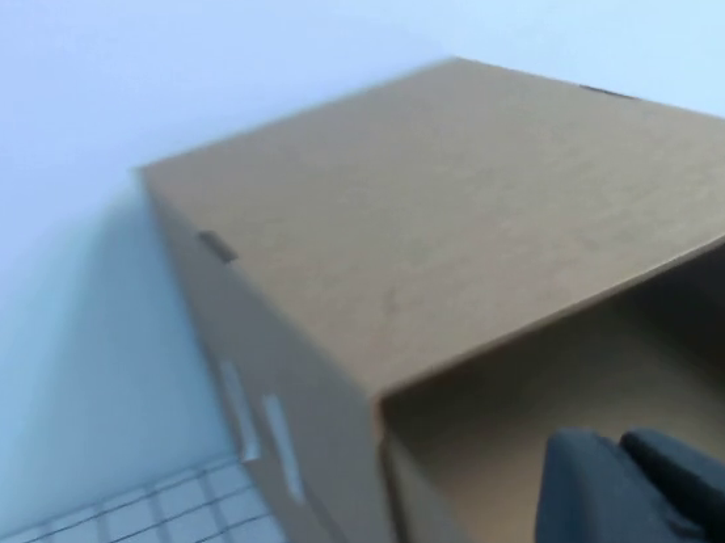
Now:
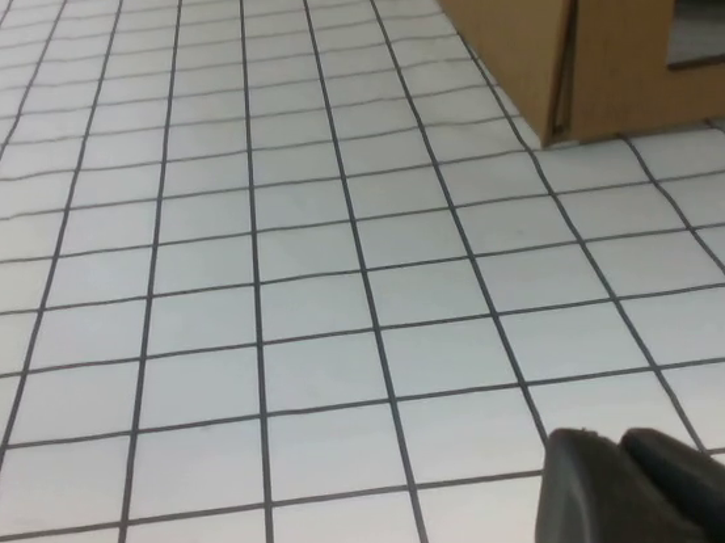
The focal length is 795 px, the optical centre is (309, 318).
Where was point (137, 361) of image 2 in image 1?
out of view
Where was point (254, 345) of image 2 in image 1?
out of view
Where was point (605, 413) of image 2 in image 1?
out of view
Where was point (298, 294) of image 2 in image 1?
out of view
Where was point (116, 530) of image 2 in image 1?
out of view
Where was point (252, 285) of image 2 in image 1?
out of view
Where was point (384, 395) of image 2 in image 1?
out of view
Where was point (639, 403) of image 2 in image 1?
out of view
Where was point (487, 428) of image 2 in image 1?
out of view
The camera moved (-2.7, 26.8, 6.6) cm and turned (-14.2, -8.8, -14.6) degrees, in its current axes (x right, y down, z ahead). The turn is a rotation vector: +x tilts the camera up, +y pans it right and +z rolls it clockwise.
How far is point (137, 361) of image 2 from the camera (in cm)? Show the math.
In image 1: out of view, so can't triangulate
Estimated depth ≈ 33.8 cm
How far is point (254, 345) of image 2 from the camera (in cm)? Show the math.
In image 1: out of view, so can't triangulate
Estimated depth ≈ 33.7 cm
